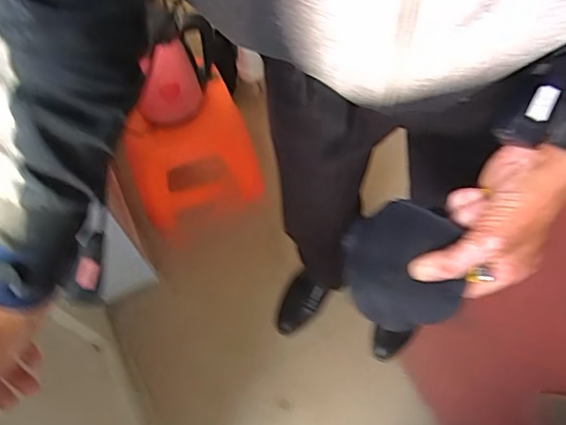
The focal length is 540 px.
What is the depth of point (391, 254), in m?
0.468
